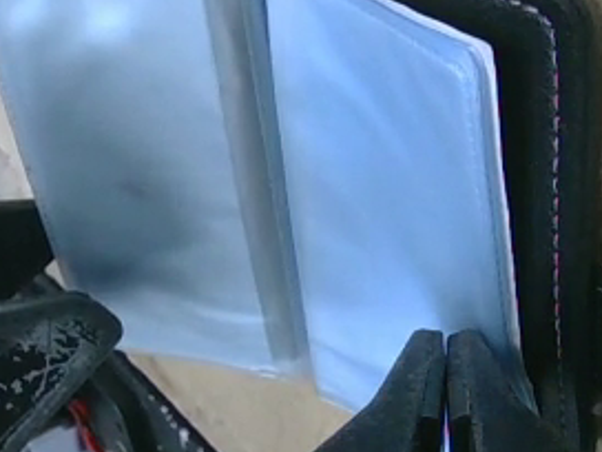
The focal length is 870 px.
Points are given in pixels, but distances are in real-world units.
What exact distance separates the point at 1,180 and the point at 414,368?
0.373m

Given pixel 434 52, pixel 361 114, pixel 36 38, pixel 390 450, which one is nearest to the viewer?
pixel 390 450

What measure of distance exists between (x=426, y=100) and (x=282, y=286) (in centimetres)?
7.4

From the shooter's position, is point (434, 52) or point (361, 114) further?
point (361, 114)

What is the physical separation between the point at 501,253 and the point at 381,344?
0.164 feet

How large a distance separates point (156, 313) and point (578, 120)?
123mm

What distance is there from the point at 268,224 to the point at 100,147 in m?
0.037

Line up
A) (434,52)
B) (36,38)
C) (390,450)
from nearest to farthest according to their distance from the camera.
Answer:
(390,450), (434,52), (36,38)

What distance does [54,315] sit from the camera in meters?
0.168

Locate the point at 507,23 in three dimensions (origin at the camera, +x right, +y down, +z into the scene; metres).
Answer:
(0.025, -0.025, 0.104)

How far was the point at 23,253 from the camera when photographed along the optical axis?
0.684 ft

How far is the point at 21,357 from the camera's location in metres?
0.168

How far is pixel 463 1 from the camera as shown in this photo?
0.109 meters

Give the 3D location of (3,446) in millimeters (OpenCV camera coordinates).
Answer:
(-55, 41, 172)

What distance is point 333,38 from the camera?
135 millimetres

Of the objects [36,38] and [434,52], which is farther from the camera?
[36,38]

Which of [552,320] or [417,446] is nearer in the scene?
[417,446]

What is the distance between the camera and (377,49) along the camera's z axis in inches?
4.92

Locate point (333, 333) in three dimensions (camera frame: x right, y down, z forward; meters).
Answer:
(0.007, 0.022, 0.177)

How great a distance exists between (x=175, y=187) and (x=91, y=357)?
3.7 centimetres

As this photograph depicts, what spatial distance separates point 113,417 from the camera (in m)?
0.405

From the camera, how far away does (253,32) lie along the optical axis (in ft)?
0.512

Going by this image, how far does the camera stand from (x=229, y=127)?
16.5cm
